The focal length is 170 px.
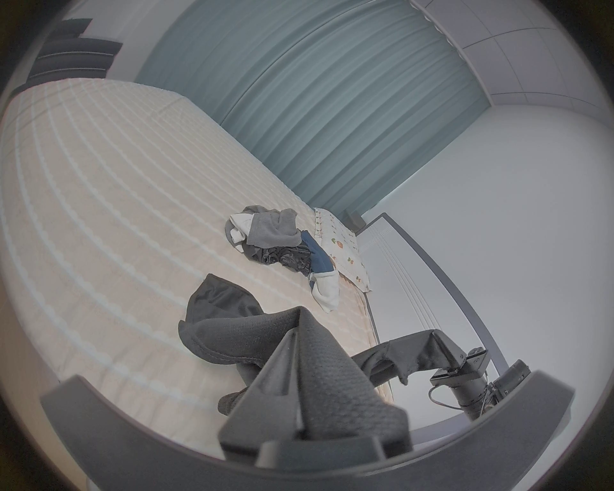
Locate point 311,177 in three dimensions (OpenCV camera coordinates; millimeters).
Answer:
(55, -666, 1565)

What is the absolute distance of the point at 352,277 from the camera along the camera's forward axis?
0.928m

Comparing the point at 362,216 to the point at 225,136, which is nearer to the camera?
the point at 225,136

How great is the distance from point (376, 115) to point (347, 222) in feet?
3.556

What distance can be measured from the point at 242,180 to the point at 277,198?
252 mm

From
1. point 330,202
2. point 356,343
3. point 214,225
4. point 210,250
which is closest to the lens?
point 210,250

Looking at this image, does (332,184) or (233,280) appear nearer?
(233,280)

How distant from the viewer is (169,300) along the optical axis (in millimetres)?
237

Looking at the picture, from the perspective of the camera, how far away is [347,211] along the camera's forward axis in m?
1.744

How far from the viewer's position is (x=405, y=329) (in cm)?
62.2

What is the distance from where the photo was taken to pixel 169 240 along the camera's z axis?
302mm

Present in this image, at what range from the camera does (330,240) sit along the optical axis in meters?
0.907

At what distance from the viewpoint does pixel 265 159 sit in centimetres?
148.1

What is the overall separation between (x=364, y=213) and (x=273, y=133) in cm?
122.4

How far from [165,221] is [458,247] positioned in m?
1.167

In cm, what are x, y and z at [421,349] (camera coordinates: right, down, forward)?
(17.8, 16.3, 19.9)

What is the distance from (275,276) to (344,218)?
1.379m

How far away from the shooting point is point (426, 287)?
0.677m

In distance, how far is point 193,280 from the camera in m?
0.300

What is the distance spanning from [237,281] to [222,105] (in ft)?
5.746

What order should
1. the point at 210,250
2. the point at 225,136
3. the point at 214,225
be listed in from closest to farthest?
the point at 210,250
the point at 214,225
the point at 225,136

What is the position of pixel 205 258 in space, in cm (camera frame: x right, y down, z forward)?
(-23.8, 3.1, 35.5)

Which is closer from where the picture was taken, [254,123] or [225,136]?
[225,136]
